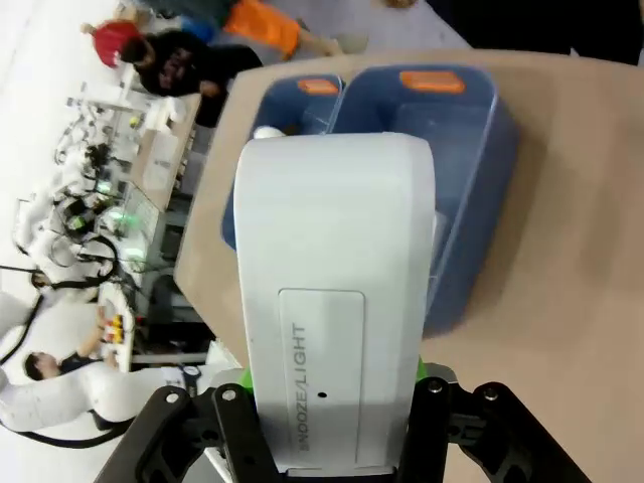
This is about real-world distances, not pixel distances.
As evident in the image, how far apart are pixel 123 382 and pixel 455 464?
2.287 feet

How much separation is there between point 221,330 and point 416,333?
27.31 inches

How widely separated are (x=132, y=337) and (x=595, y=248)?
2113 millimetres

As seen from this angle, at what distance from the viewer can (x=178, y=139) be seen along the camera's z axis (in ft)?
5.793

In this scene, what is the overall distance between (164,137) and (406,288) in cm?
214.1

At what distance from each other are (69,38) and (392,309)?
17.791 ft

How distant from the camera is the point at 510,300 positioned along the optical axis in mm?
327

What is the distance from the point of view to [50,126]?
350.1 cm

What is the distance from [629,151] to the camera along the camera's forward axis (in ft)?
0.813

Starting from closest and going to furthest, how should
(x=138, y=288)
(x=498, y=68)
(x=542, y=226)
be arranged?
1. (x=542, y=226)
2. (x=498, y=68)
3. (x=138, y=288)

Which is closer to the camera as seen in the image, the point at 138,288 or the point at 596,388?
the point at 596,388

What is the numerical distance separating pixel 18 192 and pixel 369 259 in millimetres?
5139

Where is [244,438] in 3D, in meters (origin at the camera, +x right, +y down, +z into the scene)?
(-0.021, 0.050, 0.086)

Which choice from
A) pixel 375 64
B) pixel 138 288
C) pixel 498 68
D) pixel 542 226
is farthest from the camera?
pixel 138 288

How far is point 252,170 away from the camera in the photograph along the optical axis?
81 millimetres

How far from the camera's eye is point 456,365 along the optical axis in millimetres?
358

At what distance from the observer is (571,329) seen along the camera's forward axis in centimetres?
27.6

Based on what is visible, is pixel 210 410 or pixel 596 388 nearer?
pixel 210 410

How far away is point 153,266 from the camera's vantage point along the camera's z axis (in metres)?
1.821

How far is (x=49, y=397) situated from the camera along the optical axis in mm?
598

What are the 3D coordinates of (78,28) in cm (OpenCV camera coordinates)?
(-322.2, -290.8, 341.1)

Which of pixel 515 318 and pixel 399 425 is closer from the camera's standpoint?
pixel 399 425

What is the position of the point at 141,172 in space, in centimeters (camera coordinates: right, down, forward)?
(-120.1, -50.4, 218.1)
